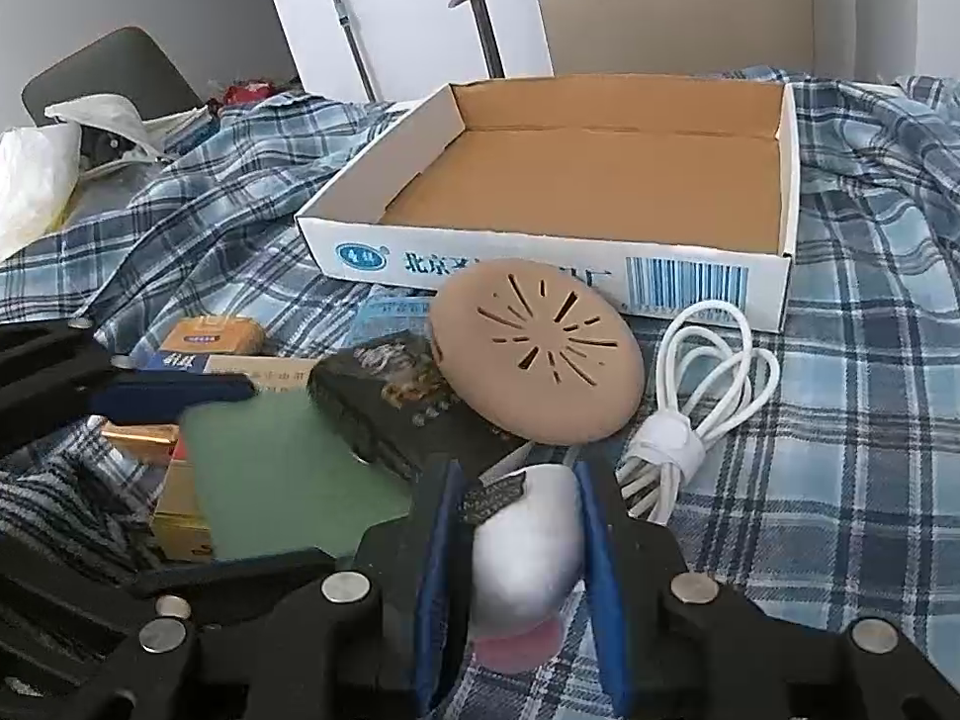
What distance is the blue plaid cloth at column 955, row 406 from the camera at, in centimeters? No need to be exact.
Maybe 18 cm.
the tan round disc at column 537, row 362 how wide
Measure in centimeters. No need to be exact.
Around 8 cm across.
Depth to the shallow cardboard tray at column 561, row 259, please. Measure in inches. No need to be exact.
Roughly 9 in.
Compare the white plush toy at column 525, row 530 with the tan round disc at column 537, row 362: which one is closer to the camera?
Looks like the white plush toy.
